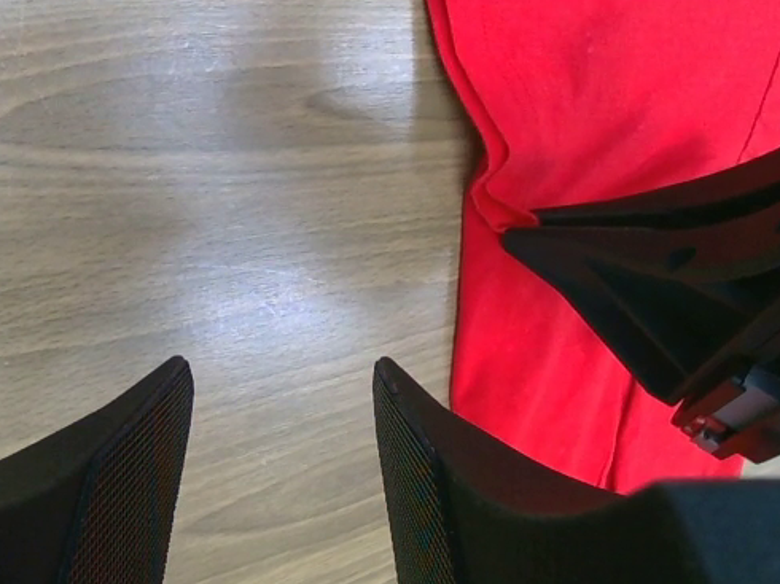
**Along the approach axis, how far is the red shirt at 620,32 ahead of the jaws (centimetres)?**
The forward offset of the red shirt at 620,32 from the gripper's fingertips along the gripper's axis is 15.8 cm.

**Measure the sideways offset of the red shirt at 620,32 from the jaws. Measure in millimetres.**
The left-right offset of the red shirt at 620,32 with respect to the end effector is 133 mm to the right.

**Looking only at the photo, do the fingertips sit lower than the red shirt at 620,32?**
Yes.

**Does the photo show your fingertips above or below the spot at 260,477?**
The fingertips appear above the spot at 260,477 in the photo.

